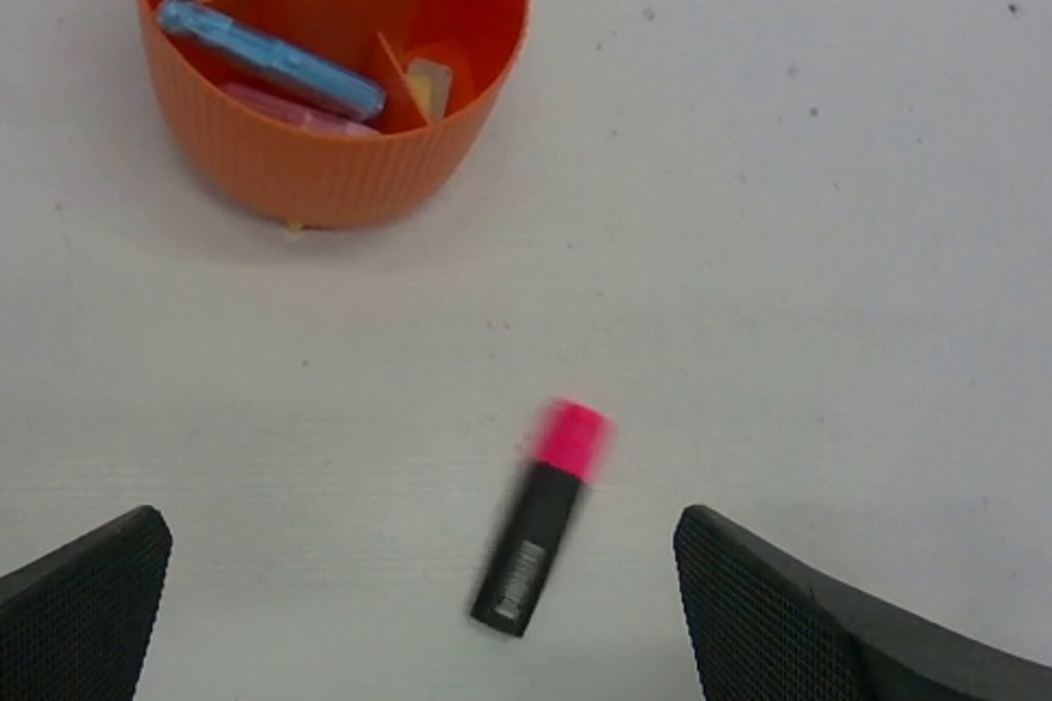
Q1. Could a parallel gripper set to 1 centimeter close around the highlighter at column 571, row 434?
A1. No.

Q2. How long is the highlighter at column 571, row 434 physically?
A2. 10.8 centimeters.

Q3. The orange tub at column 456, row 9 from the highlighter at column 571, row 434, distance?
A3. 19.7 centimeters.

